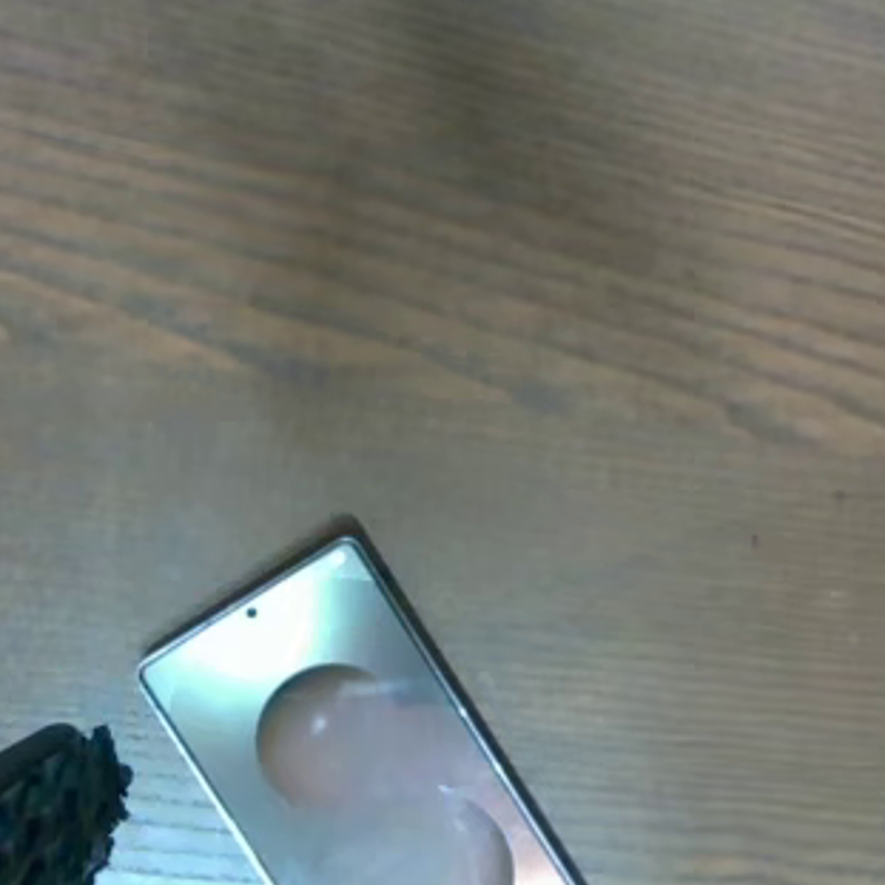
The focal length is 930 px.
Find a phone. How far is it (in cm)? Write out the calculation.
Location: (320, 715)
Opposite edges: (264, 873), (488, 734)
Apparent size = √((488 - 264)² + (873 - 734)²) = 264 px
Real size ≈ 8.1 cm
Depth = focal length · real size / apparent size = 930 · 8.1 / 264 = 28.5 cm
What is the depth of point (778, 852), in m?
0.32
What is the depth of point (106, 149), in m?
0.29
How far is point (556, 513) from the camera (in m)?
0.32
